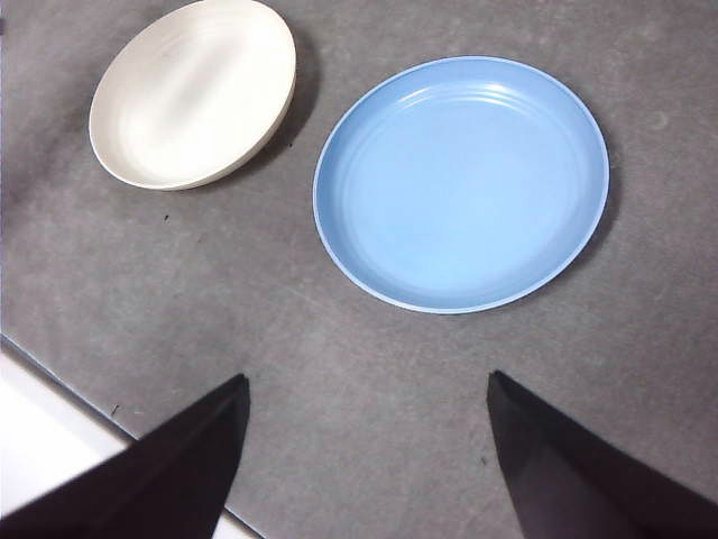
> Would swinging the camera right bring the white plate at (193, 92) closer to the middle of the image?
no
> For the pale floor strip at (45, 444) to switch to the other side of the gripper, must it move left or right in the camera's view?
right
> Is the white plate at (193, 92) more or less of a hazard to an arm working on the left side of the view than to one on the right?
more
